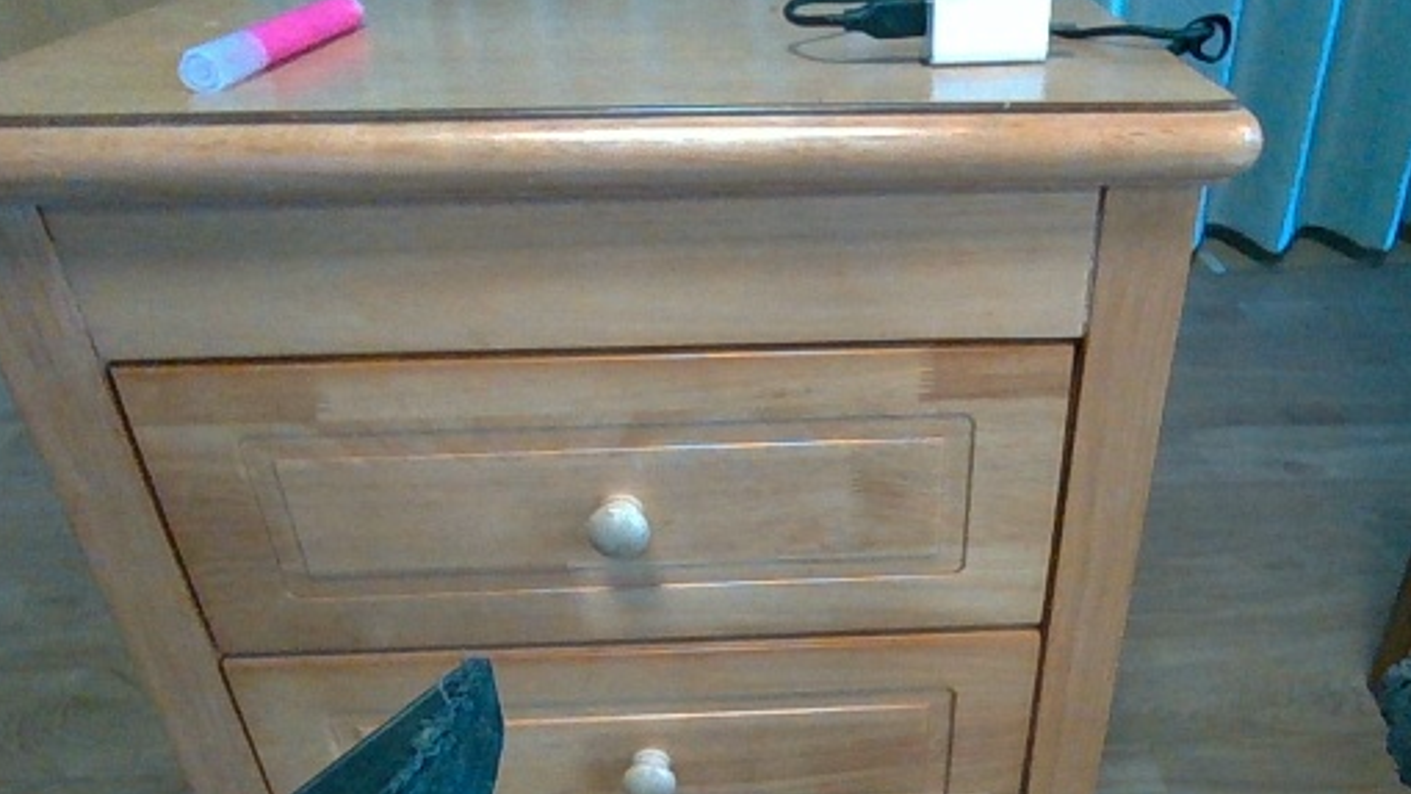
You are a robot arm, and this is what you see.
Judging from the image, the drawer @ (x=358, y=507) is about 37.0 centimeters long.
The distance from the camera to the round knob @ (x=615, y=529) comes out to 44.7 centimeters.
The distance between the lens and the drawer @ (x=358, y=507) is 45.3 centimeters.
